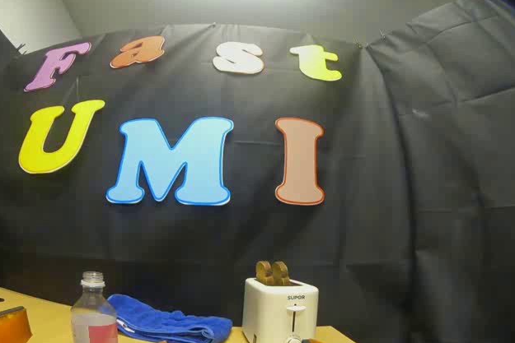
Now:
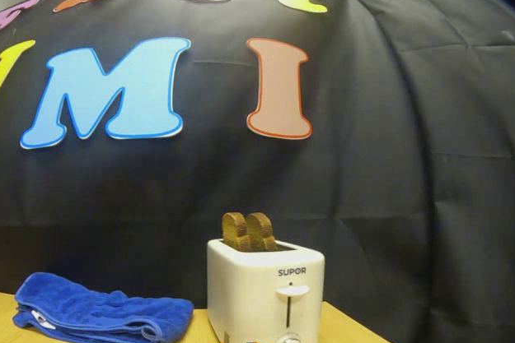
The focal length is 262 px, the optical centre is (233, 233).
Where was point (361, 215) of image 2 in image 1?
[359, 261]
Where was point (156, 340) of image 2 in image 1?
[209, 338]
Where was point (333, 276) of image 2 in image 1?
[333, 307]
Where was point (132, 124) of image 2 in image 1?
[194, 194]
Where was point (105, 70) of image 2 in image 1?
[170, 144]
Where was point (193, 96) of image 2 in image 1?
[236, 171]
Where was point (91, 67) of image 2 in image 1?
[158, 140]
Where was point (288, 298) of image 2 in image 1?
[293, 313]
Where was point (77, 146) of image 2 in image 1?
[152, 205]
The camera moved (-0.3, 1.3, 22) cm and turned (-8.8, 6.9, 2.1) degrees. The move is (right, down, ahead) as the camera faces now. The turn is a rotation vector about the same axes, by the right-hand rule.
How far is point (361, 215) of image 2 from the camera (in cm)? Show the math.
Same point in image 1: (359, 261)
Lens distortion: too large to triangulate
Estimated depth ≈ 55.5 cm
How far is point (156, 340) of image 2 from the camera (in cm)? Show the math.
Same point in image 1: (209, 338)
Lens distortion: too large to triangulate
Estimated depth ≈ 31.6 cm
